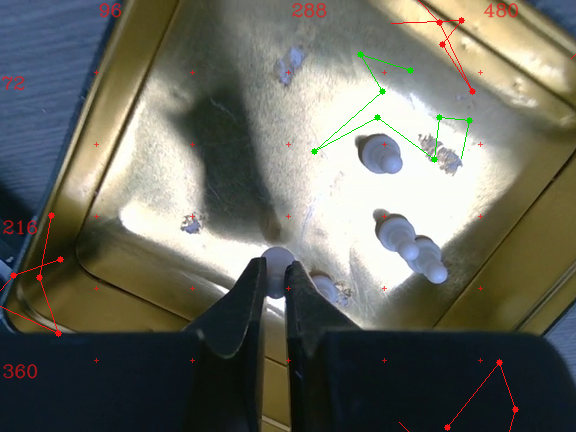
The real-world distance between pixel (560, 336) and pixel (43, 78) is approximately 27.0 cm.
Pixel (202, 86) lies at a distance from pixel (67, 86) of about 5.6 cm.
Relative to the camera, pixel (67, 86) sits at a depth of 15.7 cm.
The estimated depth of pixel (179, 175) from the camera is 16.5 cm.
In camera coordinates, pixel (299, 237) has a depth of 17.6 cm.
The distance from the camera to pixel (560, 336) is 19.9 cm.
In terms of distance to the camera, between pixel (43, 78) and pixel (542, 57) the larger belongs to pixel (43, 78).
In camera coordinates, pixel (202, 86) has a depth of 15.4 cm.
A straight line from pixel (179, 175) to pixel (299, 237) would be 5.9 cm long.
